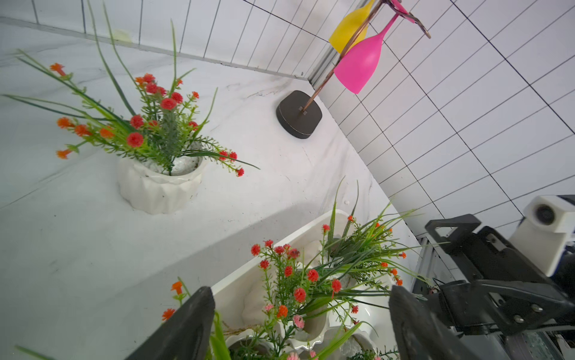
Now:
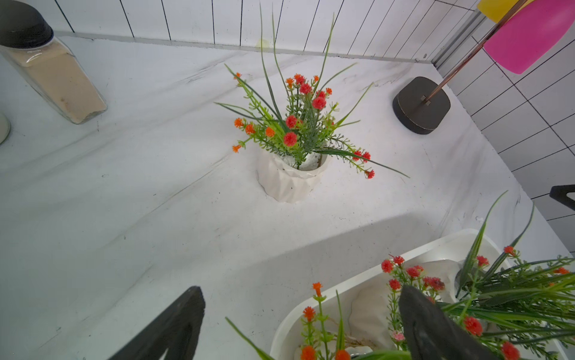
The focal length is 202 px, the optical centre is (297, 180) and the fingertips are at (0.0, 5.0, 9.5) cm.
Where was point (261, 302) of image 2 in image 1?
[133, 332]
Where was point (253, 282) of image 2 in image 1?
[119, 312]
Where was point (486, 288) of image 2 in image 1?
[343, 251]
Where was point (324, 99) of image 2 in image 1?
[179, 100]
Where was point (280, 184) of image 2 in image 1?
[148, 193]
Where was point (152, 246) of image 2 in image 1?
out of view
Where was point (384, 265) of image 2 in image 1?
[252, 249]
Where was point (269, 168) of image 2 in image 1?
[130, 177]
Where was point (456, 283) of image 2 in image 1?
[326, 254]
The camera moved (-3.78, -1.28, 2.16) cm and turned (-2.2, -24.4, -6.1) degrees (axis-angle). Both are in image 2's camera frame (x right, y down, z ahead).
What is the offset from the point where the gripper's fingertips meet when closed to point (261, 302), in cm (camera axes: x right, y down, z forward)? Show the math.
Same point in image 1: (133, 332)
Lens distortion: small
Corrected for the turn = (133, 332) rotated by (2.2, 24.4, 6.1) degrees = (235, 281)
Shift in x = 235 - 261 = -26 px
Pixels from centre = 235 - 297 = -62 px
Depth = (focal length * move right - pixels from centre * move ahead) / shift = (202 * (-3.78) - (-62) * 2.16) / (-26) = (-763.56 - (-133.92)) / (-26) = -629.64 / (-26) = 24.2 cm
Right of the camera ~ -4.3 cm
Down from the camera ~ 13.7 cm
From the fingertips = (right, down, depth) - fingertips = (-4.3, 13.7, 24.2) - (0.0, 5.0, 9.5) = (-4.3, 8.7, 14.7) cm
Between the fingers? no
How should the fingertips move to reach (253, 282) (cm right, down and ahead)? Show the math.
Same point in image 1: (119, 312)
Lens distortion: small
Corrected for the turn = (119, 312) rotated by (2.2, 24.4, 6.1) degrees = (228, 263)
Shift in x = 228 - 253 = -25 px
Pixels from centre = 228 - 297 = -69 px
Depth = (focal length * move right - pixels from centre * move ahead) / shift = (202 * (-3.78) - (-69) * 2.16) / (-25) = (-763.56 - (-149.04)) / (-25) = -614.52 / (-25) = 24.6 cm
Right of the camera ~ -5.4 cm
Down from the camera ~ 11.6 cm
From the fingertips = (right, down, depth) - fingertips = (-5.4, 11.6, 24.6) - (0.0, 5.0, 9.5) = (-5.4, 6.6, 15.1) cm
Between the fingers? no
